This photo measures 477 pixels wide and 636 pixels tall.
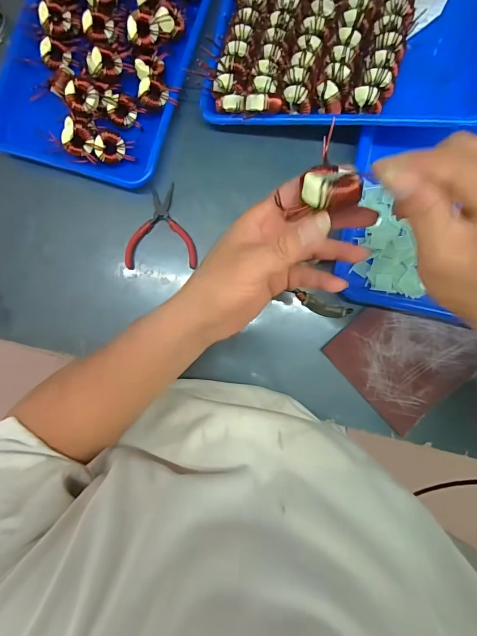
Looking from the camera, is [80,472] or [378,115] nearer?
[80,472]

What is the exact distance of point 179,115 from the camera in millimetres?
424

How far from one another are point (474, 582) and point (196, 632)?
199 mm

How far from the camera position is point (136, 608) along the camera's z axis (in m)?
0.191

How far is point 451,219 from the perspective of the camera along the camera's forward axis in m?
0.199

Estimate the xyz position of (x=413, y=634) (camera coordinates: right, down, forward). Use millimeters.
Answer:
(102, 185, 222)

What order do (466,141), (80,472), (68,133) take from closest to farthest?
(466,141) → (80,472) → (68,133)

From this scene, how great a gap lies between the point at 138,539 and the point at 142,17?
1.810ft

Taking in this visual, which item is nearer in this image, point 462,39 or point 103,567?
point 103,567

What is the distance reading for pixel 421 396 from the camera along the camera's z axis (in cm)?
43.4

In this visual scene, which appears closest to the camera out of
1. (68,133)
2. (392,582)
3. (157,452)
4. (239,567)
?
(239,567)

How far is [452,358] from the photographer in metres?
0.429

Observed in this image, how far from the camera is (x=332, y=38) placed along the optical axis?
0.390 m

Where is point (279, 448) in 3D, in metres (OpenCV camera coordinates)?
(0.039, 0.130, 0.357)

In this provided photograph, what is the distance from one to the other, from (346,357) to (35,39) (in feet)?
1.978

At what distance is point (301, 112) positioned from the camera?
0.394m

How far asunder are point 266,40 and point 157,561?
1.755 ft

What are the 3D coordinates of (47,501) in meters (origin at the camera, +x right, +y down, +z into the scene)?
(-0.145, 0.137, 0.253)

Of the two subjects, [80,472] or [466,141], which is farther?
[80,472]

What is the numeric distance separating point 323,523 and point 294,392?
0.166 m

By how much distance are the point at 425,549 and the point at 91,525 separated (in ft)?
0.804

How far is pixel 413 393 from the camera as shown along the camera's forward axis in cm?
43.6

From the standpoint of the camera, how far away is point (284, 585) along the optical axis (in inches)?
8.80
